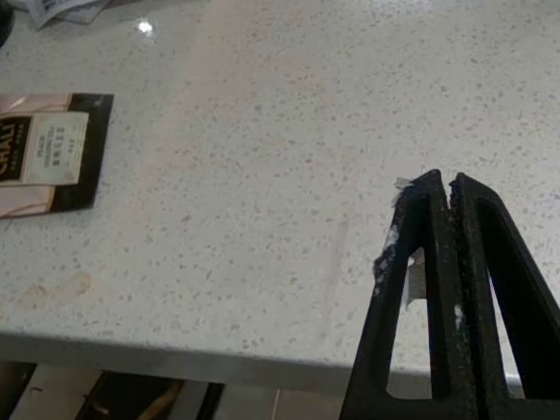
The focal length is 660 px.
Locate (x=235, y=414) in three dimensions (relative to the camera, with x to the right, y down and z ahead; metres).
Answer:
(-0.076, 0.373, 1.214)

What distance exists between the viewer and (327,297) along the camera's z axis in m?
0.323

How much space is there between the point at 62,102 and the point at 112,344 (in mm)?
172

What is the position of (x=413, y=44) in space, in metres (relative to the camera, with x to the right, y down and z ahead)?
(0.089, -0.111, 0.430)

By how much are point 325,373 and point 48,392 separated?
31.87 inches

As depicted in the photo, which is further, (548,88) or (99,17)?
(99,17)

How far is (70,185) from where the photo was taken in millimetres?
398

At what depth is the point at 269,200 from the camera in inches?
14.45

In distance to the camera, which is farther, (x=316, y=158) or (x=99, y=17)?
(x=99, y=17)

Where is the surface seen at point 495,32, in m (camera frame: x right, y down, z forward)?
(0.145, -0.120, 0.426)

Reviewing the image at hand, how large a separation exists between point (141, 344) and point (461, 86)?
23.9 centimetres

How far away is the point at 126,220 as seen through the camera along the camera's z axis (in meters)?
0.377

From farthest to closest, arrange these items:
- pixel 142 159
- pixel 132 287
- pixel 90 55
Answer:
pixel 90 55
pixel 142 159
pixel 132 287

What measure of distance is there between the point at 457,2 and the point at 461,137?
13.1cm

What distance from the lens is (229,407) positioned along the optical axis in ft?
4.016

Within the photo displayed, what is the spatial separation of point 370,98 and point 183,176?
12.2 centimetres

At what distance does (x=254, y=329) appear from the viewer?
32.2 cm

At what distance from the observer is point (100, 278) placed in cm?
35.7

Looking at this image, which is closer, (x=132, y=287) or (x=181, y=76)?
(x=132, y=287)

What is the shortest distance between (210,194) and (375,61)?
0.142 metres

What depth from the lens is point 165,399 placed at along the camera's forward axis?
1.118 m

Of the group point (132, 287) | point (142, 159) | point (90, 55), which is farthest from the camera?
point (90, 55)

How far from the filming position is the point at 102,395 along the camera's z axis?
1.011 metres
